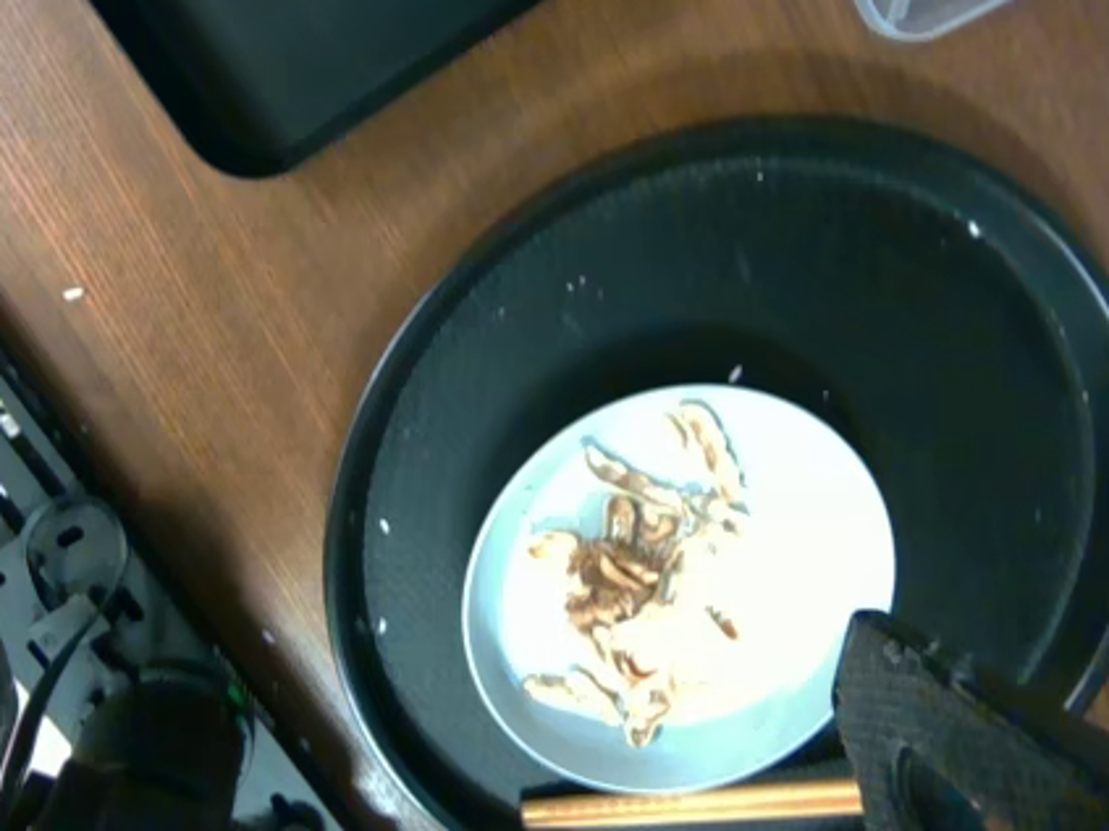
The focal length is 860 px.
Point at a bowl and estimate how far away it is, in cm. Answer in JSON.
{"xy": [806, 567], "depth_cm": 37.8}
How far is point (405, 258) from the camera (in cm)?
33.9
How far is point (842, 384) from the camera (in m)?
0.364
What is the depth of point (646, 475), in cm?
36.2
